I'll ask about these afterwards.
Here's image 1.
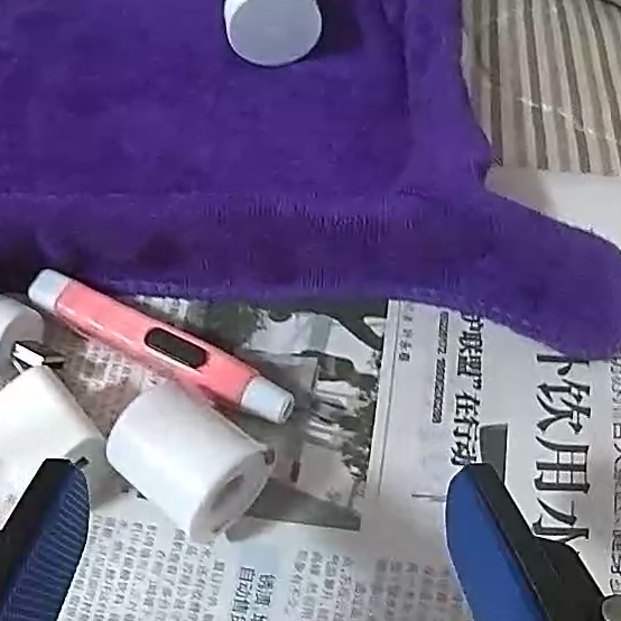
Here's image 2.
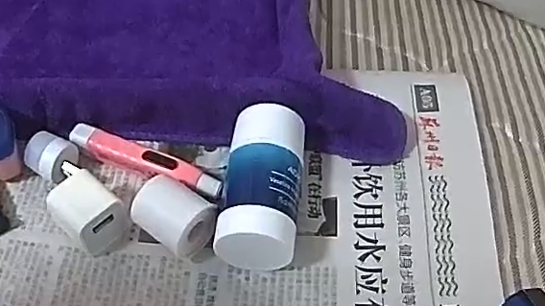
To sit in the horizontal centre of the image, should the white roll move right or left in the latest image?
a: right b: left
a
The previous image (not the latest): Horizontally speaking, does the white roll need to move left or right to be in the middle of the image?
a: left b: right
b
